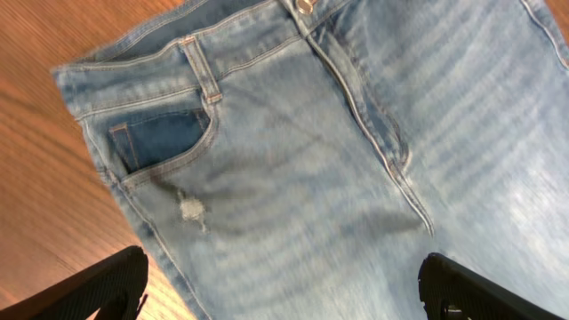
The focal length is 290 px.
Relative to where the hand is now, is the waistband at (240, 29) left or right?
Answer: Left.
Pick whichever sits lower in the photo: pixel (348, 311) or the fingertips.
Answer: Pixel (348, 311).
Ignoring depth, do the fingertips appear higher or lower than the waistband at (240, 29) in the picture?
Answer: Lower.
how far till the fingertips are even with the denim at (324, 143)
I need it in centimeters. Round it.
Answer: Roughly 17 cm.
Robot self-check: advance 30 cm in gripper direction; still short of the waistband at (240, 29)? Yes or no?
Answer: No.
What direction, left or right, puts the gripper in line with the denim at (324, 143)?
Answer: Right.
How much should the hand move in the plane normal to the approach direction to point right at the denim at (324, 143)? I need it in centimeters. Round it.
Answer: Right by 4 cm, down by 3 cm.
